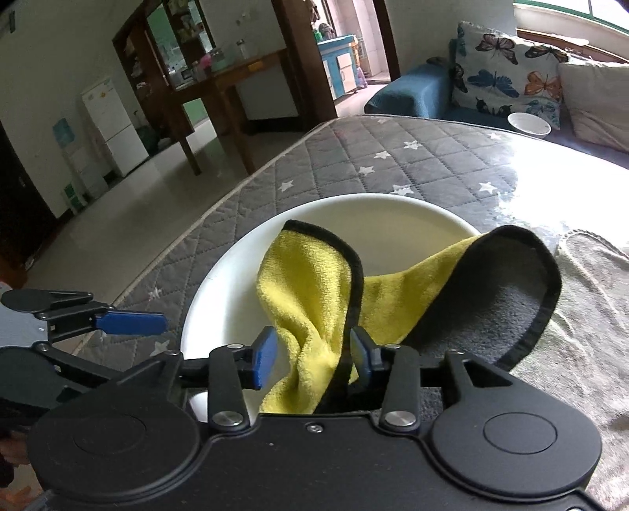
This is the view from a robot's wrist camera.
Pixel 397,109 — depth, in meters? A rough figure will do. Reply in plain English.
The camera is separated from pixel 397,109 by 1.01 meters.

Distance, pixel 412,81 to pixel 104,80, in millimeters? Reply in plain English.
Pixel 412,81 and pixel 104,80 are 4113 millimeters apart.

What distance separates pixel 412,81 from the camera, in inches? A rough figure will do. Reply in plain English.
The camera is separated from pixel 412,81 by 43 inches.

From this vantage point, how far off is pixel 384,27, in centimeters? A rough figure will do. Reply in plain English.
Pixel 384,27 is at a depth of 140 centimeters.

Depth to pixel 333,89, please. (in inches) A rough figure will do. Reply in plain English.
Pixel 333,89 has a depth from the camera of 105 inches.

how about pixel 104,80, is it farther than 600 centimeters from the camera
No.

